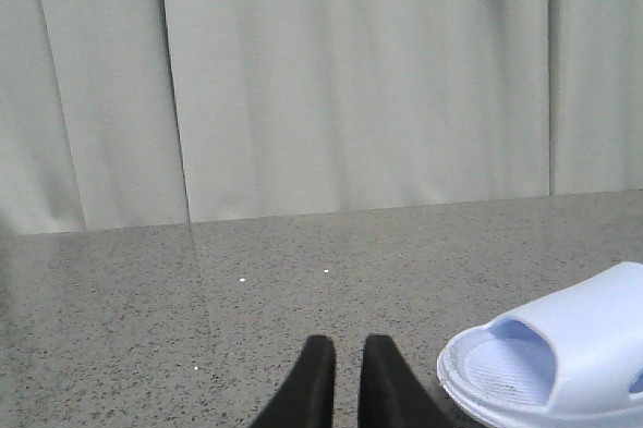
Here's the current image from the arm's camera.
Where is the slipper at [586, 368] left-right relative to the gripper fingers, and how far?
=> 0.105 metres to the right.
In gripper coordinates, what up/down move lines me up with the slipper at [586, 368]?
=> 0.071 metres down.
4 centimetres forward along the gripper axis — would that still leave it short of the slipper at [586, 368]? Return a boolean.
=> True
